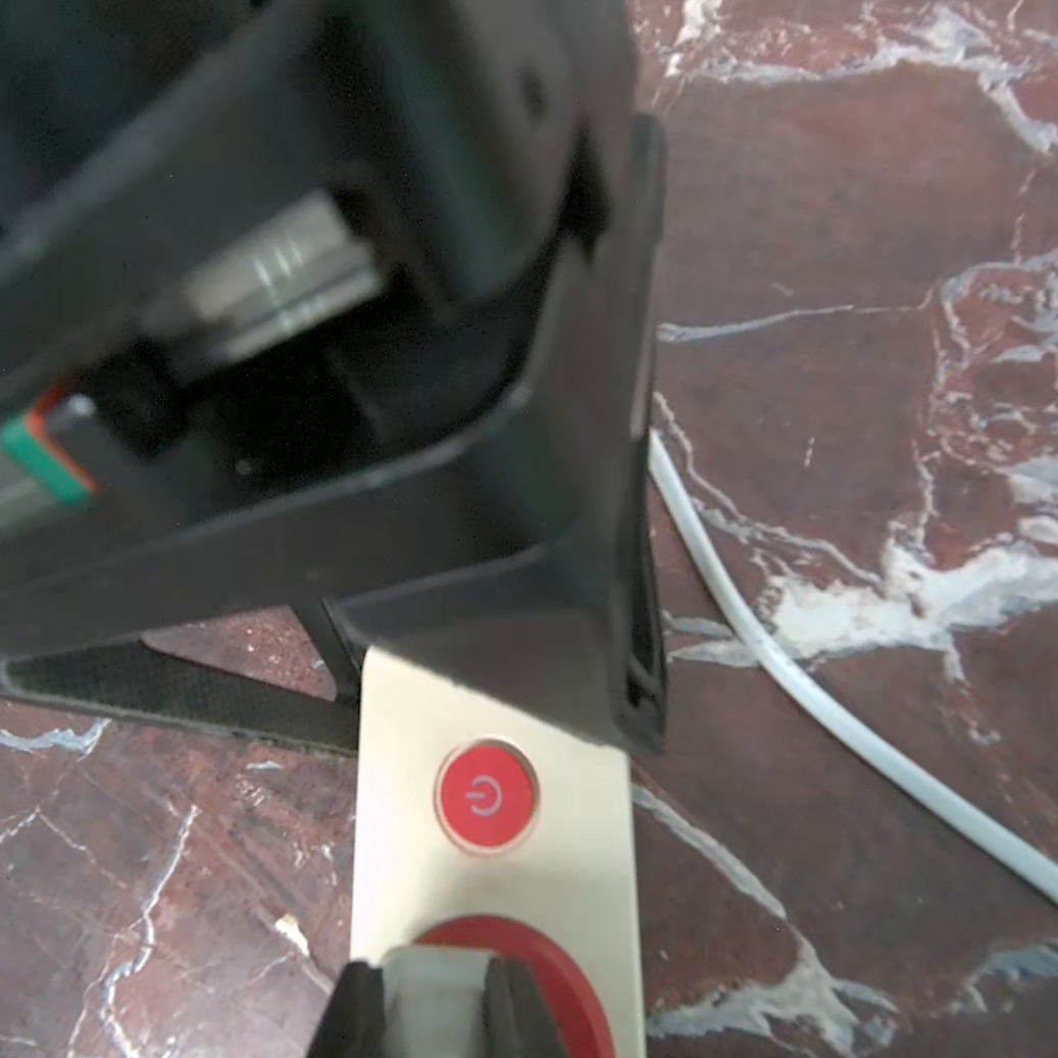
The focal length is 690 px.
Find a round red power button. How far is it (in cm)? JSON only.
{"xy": [486, 793], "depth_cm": 11.4}
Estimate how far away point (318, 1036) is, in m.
0.075
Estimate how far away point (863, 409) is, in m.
0.148
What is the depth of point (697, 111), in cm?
17.5
